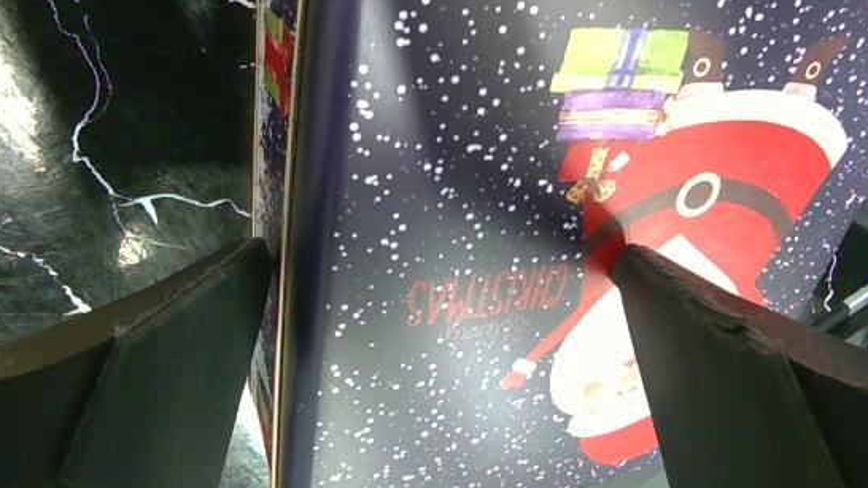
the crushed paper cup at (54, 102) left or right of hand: crushed paper cup not found
